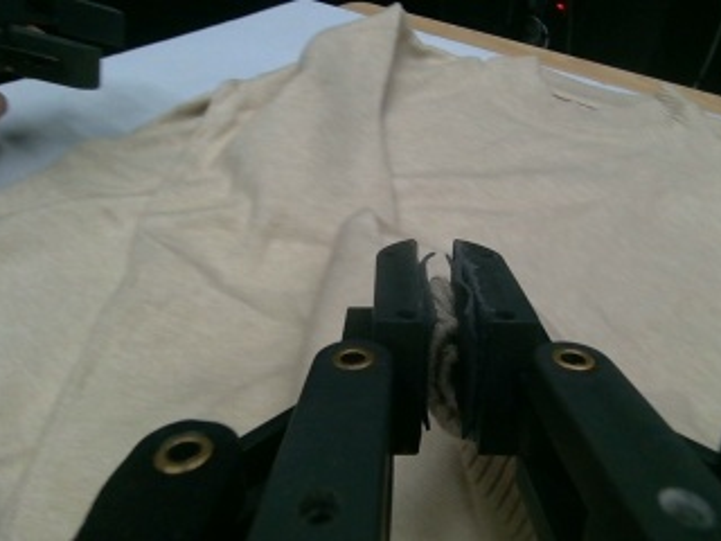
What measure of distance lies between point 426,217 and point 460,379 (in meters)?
0.20

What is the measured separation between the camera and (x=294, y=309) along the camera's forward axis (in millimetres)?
227

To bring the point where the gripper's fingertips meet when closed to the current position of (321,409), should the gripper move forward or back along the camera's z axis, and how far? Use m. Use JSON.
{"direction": "back", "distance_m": 0.049}

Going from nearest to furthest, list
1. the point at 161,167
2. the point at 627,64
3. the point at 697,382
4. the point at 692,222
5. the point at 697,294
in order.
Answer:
the point at 697,382 < the point at 697,294 < the point at 692,222 < the point at 161,167 < the point at 627,64

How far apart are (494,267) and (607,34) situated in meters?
1.92

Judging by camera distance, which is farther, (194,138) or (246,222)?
(194,138)

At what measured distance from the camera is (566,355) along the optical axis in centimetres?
7.2

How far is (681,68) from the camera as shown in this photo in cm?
143.1

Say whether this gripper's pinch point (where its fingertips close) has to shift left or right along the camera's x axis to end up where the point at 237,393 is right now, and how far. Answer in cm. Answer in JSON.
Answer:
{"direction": "left", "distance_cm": 6.5}

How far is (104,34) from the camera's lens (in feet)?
1.19

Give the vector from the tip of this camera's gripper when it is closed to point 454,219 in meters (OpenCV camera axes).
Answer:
(0.038, -0.036, 0.170)

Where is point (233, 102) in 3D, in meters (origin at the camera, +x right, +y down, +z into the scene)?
(-0.088, -0.118, 0.350)

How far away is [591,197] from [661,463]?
0.898 feet

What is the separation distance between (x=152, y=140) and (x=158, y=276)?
5.97 inches

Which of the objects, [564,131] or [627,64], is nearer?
[564,131]

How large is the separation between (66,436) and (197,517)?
0.17 meters

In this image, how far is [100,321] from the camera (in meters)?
0.23

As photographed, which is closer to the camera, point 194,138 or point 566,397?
point 566,397

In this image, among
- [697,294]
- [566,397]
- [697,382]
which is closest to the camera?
[566,397]

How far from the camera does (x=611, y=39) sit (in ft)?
5.29

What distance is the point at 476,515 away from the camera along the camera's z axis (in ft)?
0.51

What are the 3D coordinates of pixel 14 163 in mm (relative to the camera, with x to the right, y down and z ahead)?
(-233, -72, 346)

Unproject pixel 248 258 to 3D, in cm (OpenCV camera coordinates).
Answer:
(-5.5, -0.6, 25.1)

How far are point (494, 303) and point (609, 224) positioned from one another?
22.7 centimetres

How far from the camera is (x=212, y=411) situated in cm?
19.3

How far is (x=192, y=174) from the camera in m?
0.31

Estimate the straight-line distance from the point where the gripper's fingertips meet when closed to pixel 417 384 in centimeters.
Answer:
3.3
